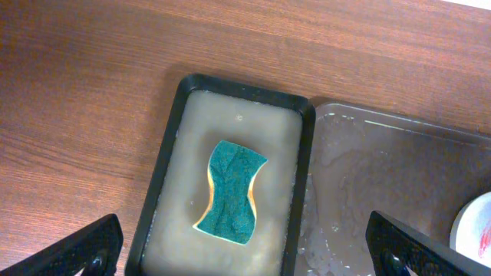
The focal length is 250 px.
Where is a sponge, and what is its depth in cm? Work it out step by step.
Position in the image: (227, 221)
Edges: (221, 238), (243, 146)
Size in the image = √((243 - 221)² + (238 - 146)²) = 95 px
Actual size ≈ 11.1 cm
Distance = focal length × actual size / size in the image = 250 × 11.1 / 95 = 29.2 cm
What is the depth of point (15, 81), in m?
0.354
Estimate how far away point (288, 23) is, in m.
0.424
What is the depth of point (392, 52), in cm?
42.7
